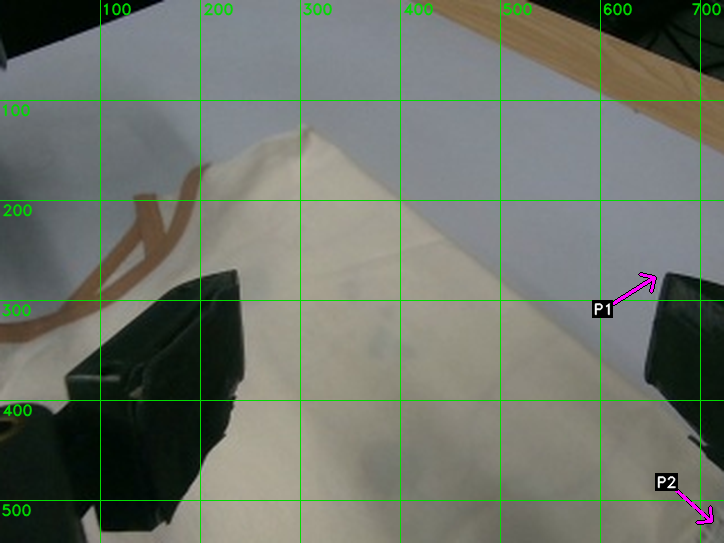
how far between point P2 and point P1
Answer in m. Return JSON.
{"answer_m": 0.105}
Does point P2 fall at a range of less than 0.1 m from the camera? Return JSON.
{"answer": false}
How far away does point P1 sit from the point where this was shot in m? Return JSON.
{"answer_m": 0.221}
